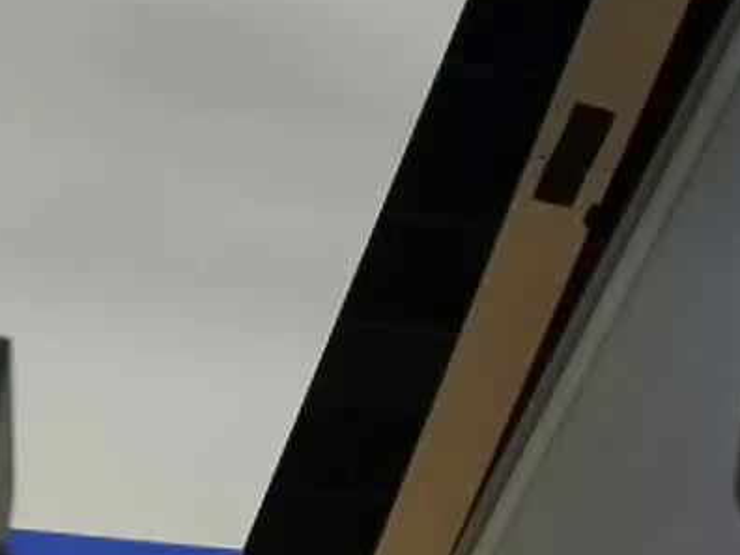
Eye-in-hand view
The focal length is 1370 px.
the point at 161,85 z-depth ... 0.50 metres
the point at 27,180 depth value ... 0.51 metres
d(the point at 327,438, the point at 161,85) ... 1.44 metres
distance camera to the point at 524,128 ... 1.71 metres
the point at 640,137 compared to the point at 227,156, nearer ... the point at 227,156
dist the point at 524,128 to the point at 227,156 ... 1.21 metres
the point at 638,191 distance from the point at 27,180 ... 1.29 metres
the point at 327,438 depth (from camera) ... 1.91 metres
